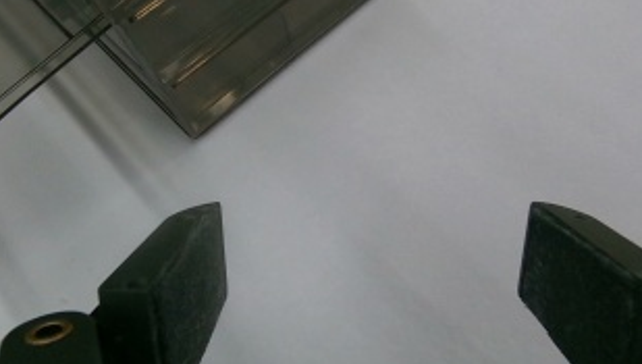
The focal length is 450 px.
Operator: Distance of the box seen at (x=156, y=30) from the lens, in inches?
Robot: 6.3 inches.
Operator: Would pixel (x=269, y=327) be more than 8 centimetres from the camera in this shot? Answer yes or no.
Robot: Yes.
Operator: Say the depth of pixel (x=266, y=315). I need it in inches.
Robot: 6.7 inches.
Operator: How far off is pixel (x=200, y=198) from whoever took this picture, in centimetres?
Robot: 19.8 centimetres.
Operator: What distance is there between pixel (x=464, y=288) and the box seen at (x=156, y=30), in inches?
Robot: 5.6 inches.
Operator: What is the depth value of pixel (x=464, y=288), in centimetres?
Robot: 16.4 centimetres.
